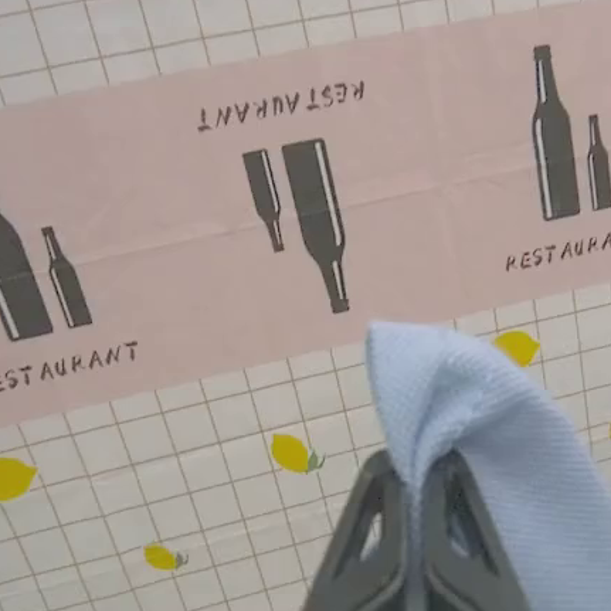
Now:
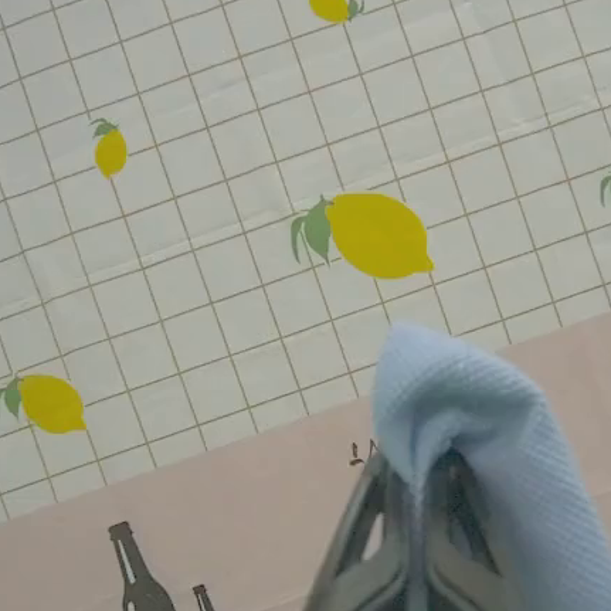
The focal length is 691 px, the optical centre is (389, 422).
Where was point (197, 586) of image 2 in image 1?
[46, 227]
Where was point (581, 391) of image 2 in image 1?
[412, 94]
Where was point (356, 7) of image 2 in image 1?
out of view
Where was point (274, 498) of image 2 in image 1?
[123, 151]
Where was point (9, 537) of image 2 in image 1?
out of view
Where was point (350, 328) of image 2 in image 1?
out of view
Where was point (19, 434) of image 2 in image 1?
out of view
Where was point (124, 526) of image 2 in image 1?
out of view
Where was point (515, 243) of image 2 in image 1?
out of view
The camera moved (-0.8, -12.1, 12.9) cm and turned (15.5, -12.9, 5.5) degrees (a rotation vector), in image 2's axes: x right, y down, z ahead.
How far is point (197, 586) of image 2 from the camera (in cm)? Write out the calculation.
Same point in image 1: (46, 227)
Lens distortion: small
Corrected for the turn = (46, 227) rotated by (-15.5, 12.9, -5.5) degrees = (224, 450)
Disparity in y = 450 - 586 = -136 px
Pixels from centre = 450 - 422 = 28 px
Depth = (focal length × move down - pixels from centre × move ahead) / disparity = (691 × (-12.1) - 28 × 12.9) / (-136) = (-8361.1 - 361.2) / (-136) = -8722.3 / (-136) = 64.1 cm
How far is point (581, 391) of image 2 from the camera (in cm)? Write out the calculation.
Same point in image 1: (412, 94)
Lens distortion: small
Corrected for the turn = (412, 94) rotated by (-15.5, 12.9, -5.5) degrees = (542, 288)
Disparity in y = 288 - 391 = -103 px
Pixels from centre = 288 - 422 = -134 px
Depth = (focal length × move down - pixels from centre × move ahead) / disparity = (691 × (-12.1) - (-134) × 12.9) / (-103) = (-8361.1 - (-1728.6)) / (-103) = -6632.5 / (-103) = 64.4 cm
